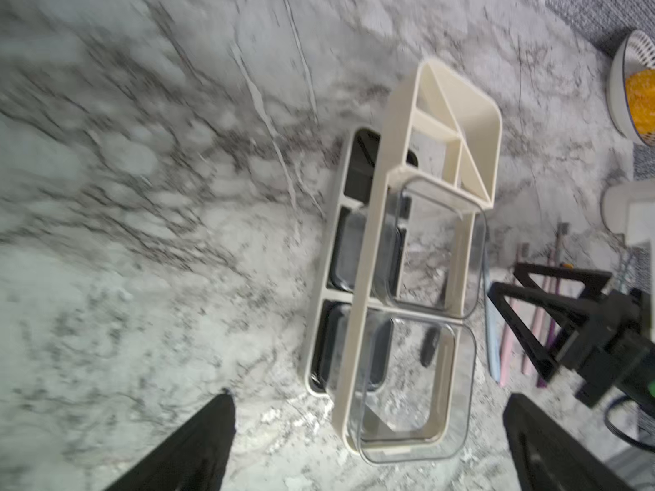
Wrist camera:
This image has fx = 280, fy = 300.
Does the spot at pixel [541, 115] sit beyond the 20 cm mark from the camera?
Yes
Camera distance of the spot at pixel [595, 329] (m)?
Approximately 0.160 m
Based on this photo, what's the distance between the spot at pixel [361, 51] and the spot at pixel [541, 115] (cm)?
Approximately 30.5 cm
